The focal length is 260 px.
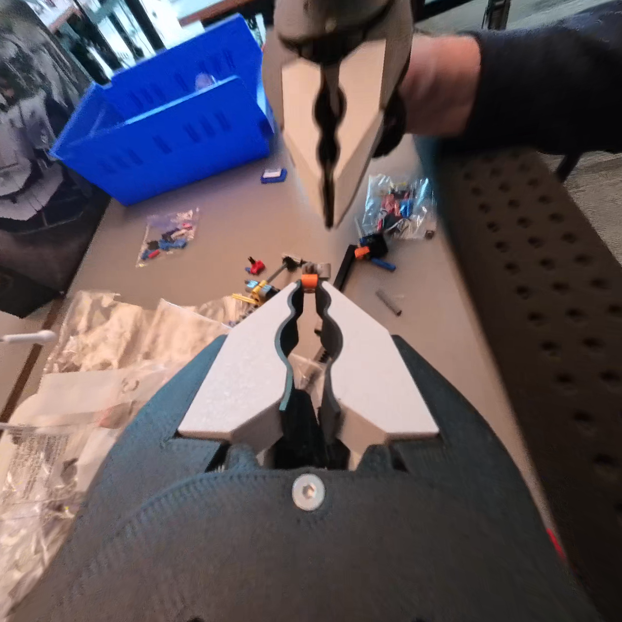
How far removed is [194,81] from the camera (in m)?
0.46

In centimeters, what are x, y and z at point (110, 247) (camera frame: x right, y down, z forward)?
(-30.6, -9.8, 39.9)

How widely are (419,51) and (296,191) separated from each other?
18.0 centimetres

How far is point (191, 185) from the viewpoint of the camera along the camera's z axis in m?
0.41

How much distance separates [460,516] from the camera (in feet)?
0.15

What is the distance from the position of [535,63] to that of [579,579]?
0.35m

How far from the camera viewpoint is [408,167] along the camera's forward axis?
0.31 m

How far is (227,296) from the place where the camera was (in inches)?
11.52

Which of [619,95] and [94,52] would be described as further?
[94,52]

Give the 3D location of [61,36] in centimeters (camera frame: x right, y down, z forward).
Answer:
(-169.8, -186.8, 177.3)

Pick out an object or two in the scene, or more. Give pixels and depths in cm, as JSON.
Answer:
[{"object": "blue bin", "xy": [161, 134], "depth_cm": 34.4}, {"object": "grey table", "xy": [235, 218], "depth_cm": 35.0}, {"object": "grey axle", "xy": [388, 303], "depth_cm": 23.6}]

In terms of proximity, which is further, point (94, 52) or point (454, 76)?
point (94, 52)

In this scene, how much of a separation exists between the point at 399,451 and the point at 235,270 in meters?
0.28

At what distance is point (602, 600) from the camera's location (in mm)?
127

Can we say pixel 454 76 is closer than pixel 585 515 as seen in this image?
No

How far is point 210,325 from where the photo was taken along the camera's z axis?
0.23m

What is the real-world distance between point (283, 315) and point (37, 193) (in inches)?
18.86

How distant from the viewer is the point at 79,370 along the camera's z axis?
0.28 m
